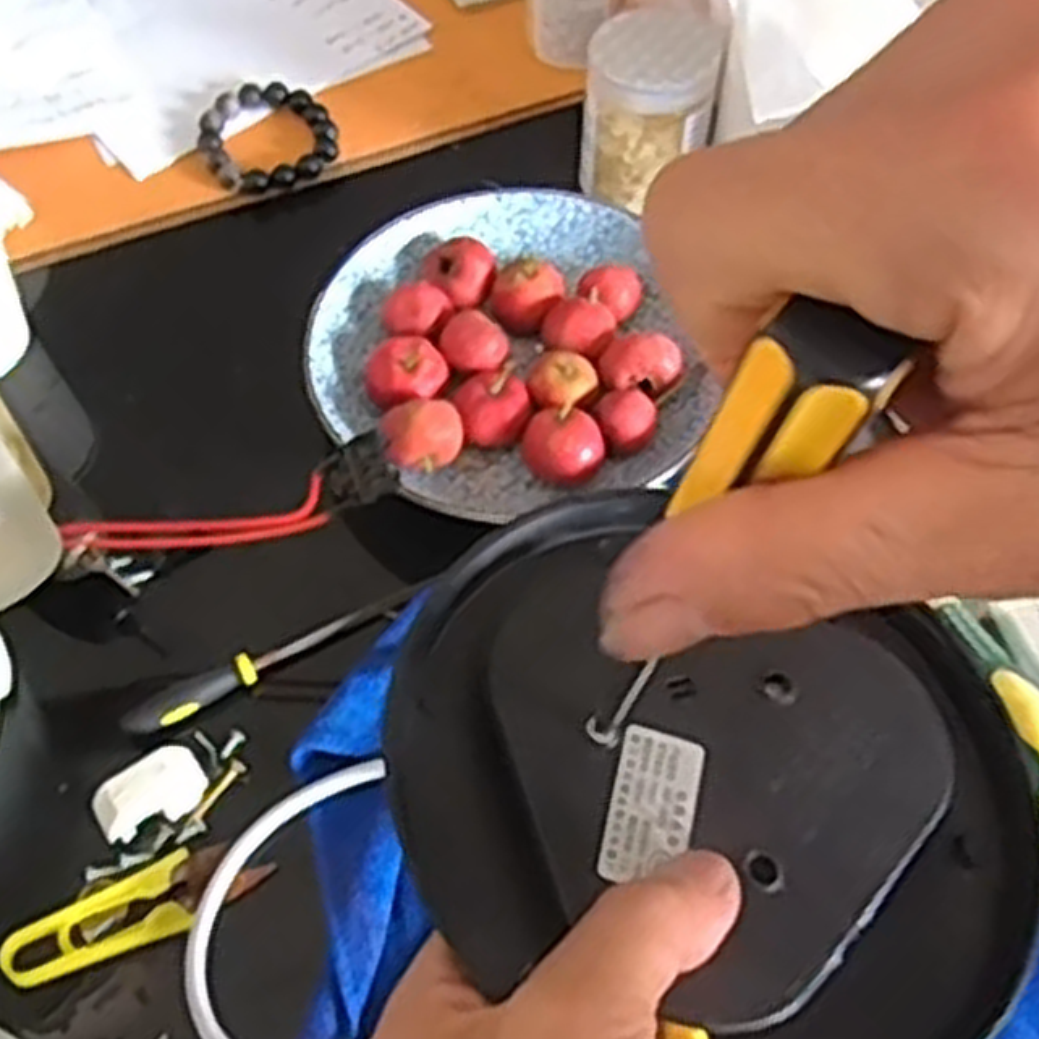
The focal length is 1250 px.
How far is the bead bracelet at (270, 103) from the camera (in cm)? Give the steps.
Edges: (197, 138), (339, 138)
Actual span ~ 7.5 cm
Apparent span = 339 - 197 = 142 px
Distance from the camera = focal length * actual span / apparent span = 1250 * 7.5 / 142 = 66.0 cm
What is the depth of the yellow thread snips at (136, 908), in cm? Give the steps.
Edges: (15, 988), (266, 865)
Actual span ~ 9.8 cm
Apparent span = sqrt((266 - 15)**2 + (988 - 865)**2) = 280 px
Distance from the camera = focal length * actual span / apparent span = 1250 * 9.8 / 280 = 43.8 cm
